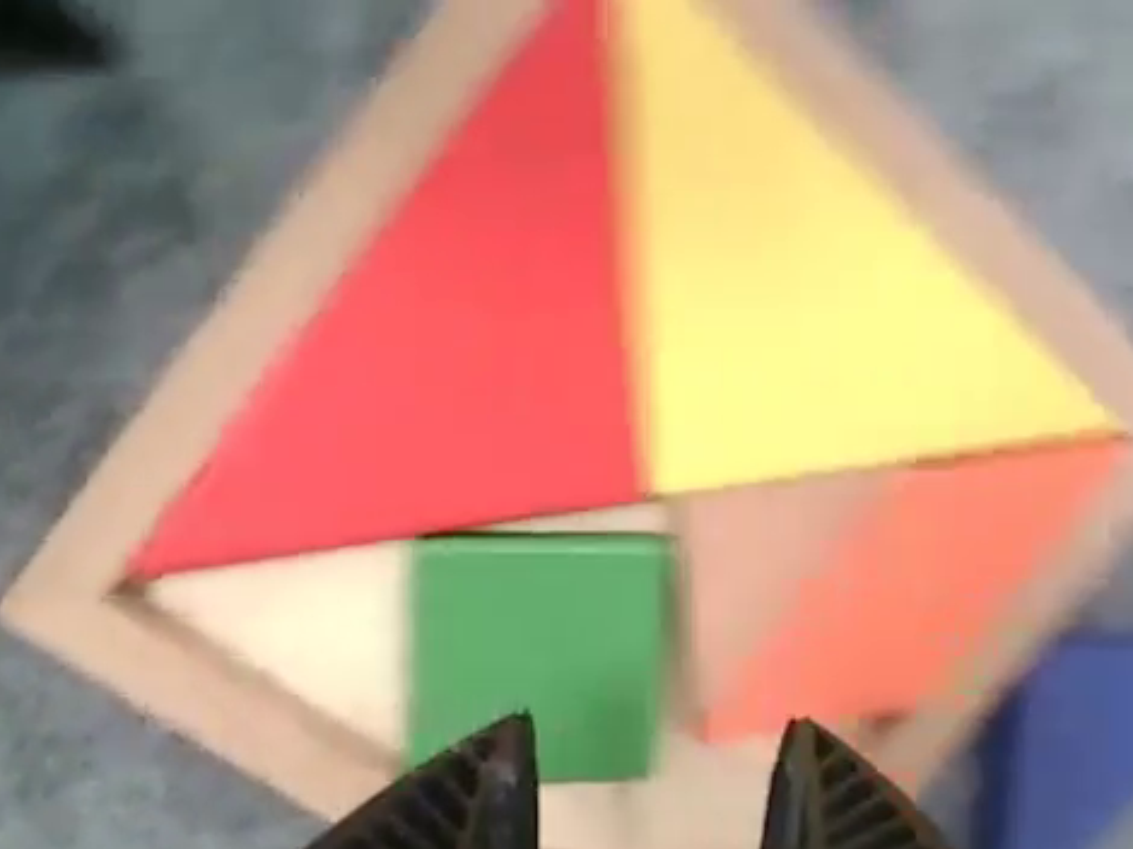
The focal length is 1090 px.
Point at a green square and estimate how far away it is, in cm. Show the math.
Position in the image: (541, 654)
Edge pixels: (405, 655), (670, 659)
Size in pixels = sqrt((670 - 405)^2 + (659 - 655)^2) = 265 px
True size ≈ 3.7 cm
Distance from the camera = focal length * true size / size in pixels = 1090 * 3.7 / 265 = 15.2 cm
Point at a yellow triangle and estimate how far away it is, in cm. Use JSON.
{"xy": [825, 317], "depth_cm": 15.0}
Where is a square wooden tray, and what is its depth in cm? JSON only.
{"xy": [941, 223], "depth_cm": 15.1}
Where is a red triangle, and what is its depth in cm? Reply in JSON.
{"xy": [442, 389], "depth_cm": 14.3}
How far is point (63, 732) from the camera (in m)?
0.152
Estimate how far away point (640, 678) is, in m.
0.156
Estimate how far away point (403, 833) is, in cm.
10.3
